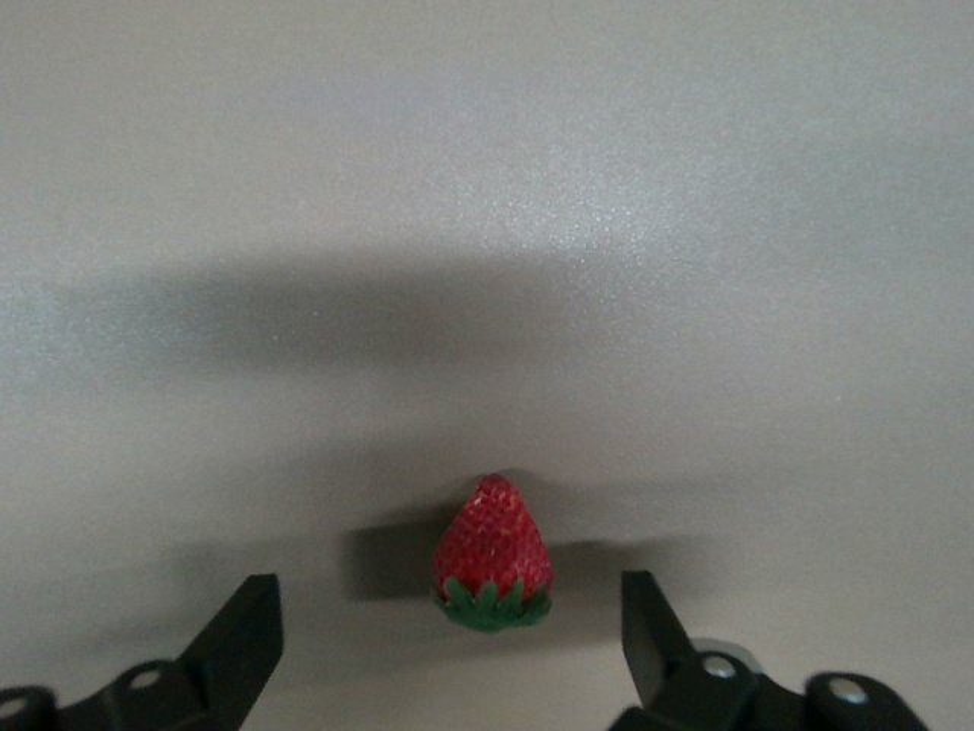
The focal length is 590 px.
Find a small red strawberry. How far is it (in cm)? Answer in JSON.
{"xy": [492, 562], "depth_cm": 13.8}
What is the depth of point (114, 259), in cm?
14.9
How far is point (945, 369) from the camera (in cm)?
15.1
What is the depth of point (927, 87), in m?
0.14
